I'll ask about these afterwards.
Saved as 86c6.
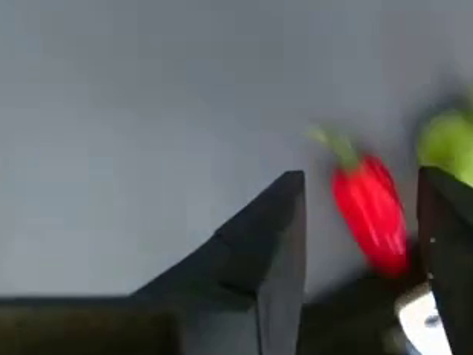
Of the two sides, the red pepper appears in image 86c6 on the right.
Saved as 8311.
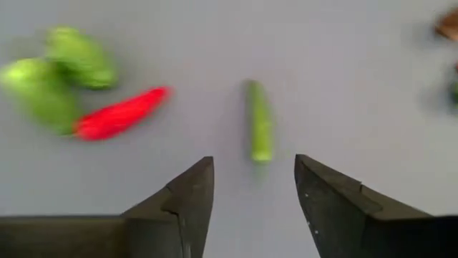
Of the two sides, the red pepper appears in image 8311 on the left.
